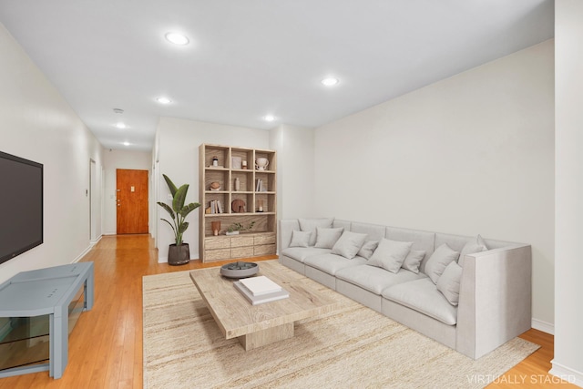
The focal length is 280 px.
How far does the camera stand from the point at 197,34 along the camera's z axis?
7.69 feet

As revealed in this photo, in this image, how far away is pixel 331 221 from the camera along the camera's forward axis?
490 cm

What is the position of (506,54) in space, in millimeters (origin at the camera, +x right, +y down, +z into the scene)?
(2074, -1350, 2672)

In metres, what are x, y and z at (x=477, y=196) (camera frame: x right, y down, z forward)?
(1.96, 0.02, 2.92)

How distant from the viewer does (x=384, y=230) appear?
373 centimetres

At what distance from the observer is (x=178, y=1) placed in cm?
194

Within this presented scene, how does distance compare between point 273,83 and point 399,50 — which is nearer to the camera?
point 399,50

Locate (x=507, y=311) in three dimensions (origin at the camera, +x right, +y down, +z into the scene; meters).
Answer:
(1.78, 0.96, 2.28)

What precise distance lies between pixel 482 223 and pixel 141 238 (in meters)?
7.95

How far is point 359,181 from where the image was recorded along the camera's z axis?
4.48 meters

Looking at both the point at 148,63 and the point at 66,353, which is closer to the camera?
the point at 66,353

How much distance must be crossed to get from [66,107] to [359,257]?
4.77 meters

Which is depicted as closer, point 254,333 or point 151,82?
point 254,333

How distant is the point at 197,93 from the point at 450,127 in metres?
3.20

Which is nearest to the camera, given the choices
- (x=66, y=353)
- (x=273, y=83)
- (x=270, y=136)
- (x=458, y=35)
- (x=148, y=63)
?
(x=66, y=353)

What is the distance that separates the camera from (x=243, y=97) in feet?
12.7

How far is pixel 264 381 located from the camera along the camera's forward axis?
1.81 m

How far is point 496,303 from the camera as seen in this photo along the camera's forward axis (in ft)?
7.20

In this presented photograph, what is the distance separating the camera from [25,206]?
252cm

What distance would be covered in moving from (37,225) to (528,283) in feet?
15.5

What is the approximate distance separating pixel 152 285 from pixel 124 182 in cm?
606

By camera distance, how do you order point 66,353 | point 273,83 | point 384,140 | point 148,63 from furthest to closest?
point 384,140 → point 273,83 → point 148,63 → point 66,353

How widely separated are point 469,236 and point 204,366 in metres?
2.79
